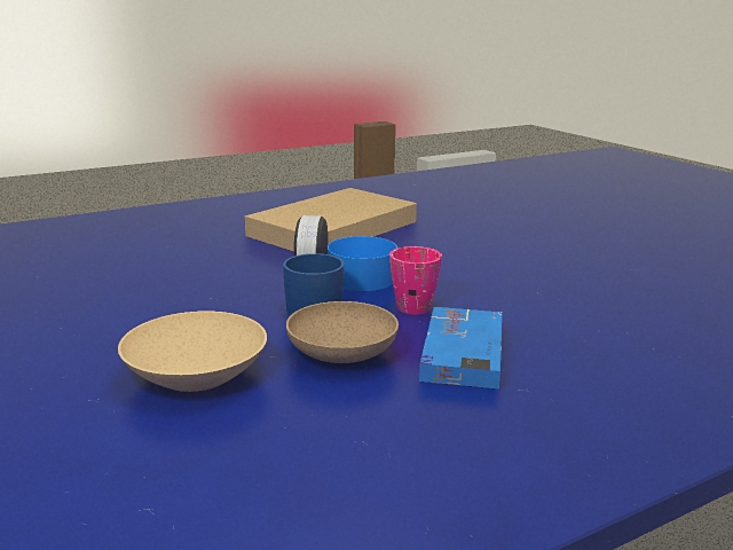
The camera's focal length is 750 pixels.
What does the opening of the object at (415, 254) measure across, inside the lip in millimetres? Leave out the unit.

57

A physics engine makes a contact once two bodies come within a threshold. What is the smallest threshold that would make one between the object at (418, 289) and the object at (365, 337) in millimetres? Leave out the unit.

64

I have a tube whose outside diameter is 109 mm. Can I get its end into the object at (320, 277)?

nope

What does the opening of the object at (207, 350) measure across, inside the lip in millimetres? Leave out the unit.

143

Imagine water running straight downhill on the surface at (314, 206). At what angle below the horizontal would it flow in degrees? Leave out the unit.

0

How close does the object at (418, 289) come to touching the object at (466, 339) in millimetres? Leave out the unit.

25

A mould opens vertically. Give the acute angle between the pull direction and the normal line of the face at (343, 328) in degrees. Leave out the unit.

32

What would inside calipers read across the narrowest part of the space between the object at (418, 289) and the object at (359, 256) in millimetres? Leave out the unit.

43

